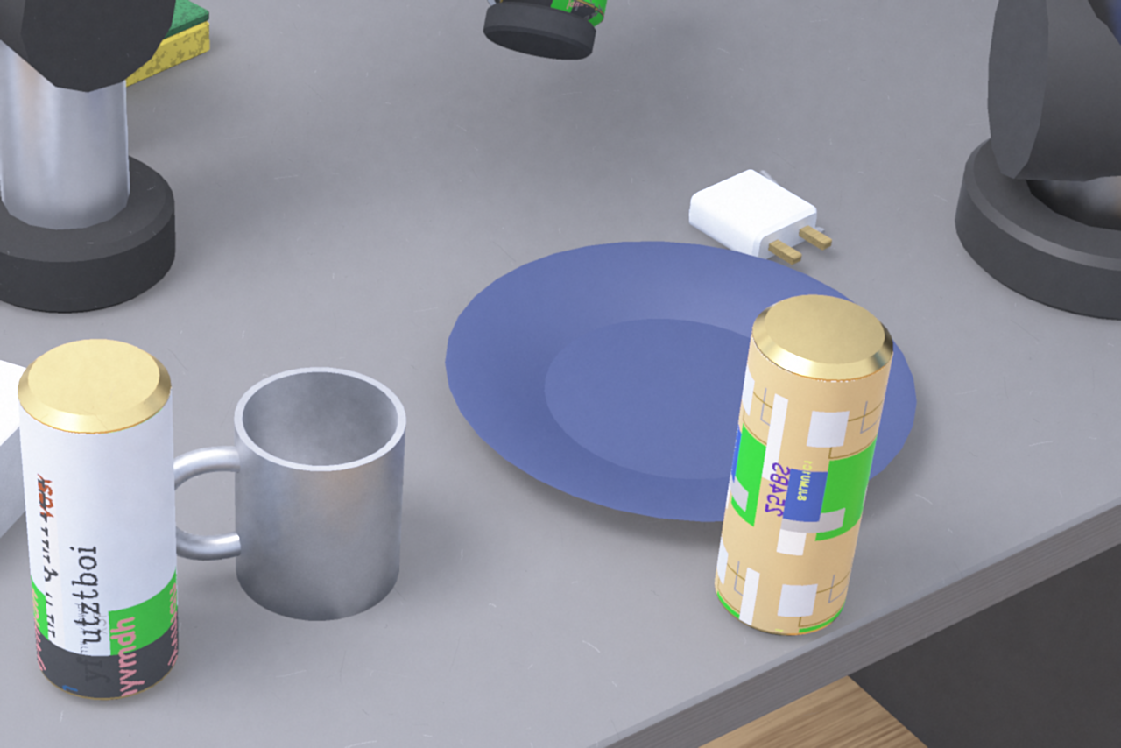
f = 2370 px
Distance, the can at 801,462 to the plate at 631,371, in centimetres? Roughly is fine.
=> 20 centimeters
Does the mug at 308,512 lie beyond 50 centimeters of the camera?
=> yes
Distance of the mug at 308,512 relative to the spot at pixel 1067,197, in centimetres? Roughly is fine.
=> It's about 44 centimeters.
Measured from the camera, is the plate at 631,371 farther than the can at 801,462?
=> yes
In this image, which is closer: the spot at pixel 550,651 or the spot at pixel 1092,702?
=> Pretty sure it's the spot at pixel 550,651.
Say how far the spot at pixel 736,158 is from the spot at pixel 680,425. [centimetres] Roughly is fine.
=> 24 centimeters
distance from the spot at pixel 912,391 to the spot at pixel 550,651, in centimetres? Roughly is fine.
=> approx 23 centimeters
